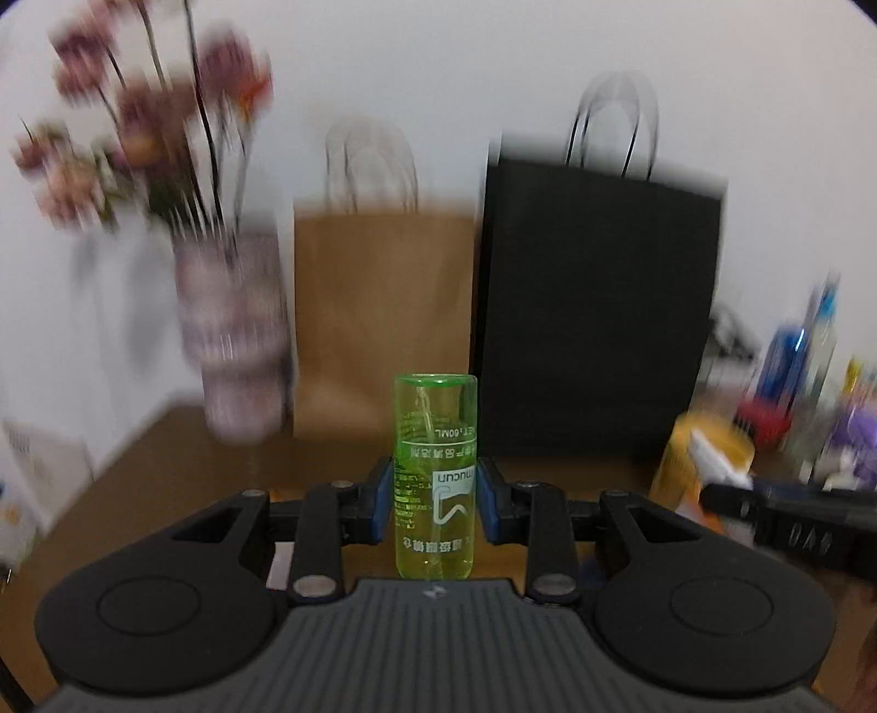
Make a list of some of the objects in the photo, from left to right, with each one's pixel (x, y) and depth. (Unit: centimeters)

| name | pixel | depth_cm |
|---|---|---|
| pink flower | [153, 121] | 22.4 |
| pink flower | [226, 61] | 22.2 |
| pink vase | [233, 312] | 38.0 |
| brown paper bag | [380, 297] | 42.9 |
| black paper bag | [594, 295] | 37.6 |
| yellow cup | [676, 473] | 33.5 |
| red object | [765, 422] | 45.0 |
| blue can | [781, 376] | 47.9 |

